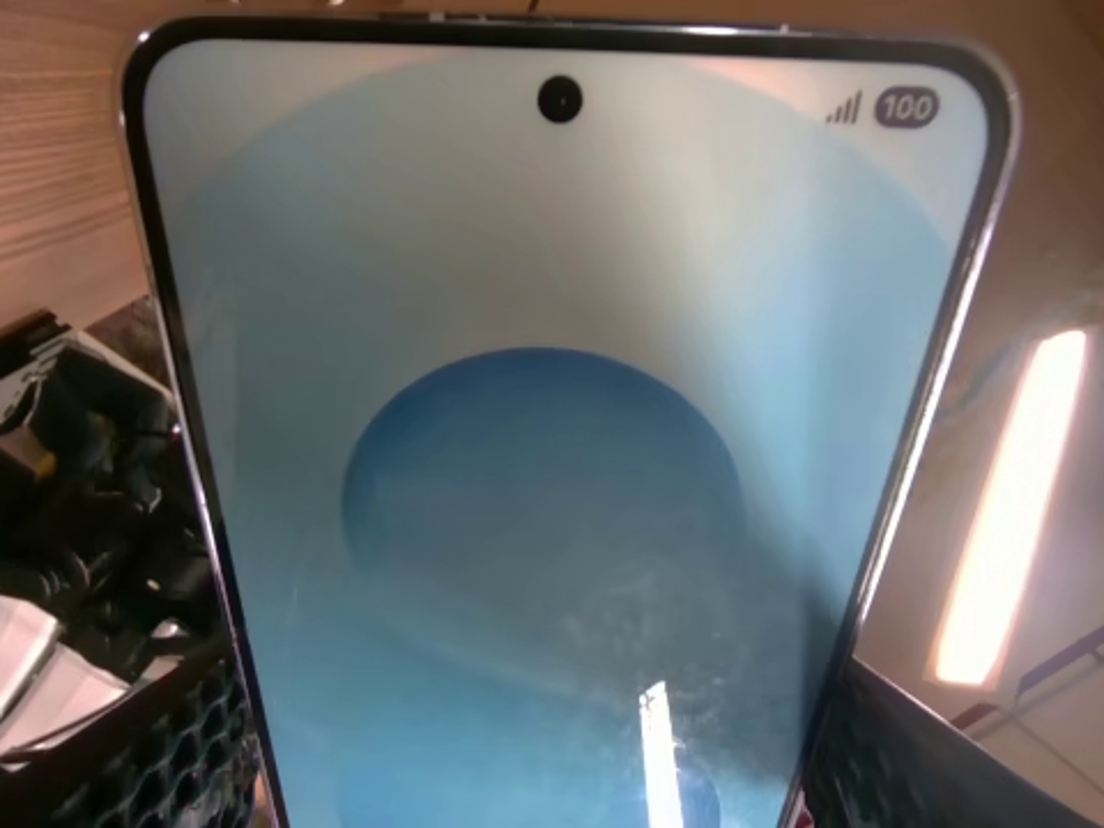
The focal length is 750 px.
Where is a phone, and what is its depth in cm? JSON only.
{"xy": [564, 254], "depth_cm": 7.0}
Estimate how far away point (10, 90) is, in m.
0.339
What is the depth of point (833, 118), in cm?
6.4
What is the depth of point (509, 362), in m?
0.075
